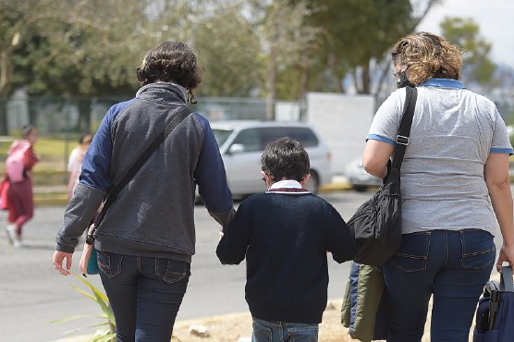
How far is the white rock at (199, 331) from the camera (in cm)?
1331.3
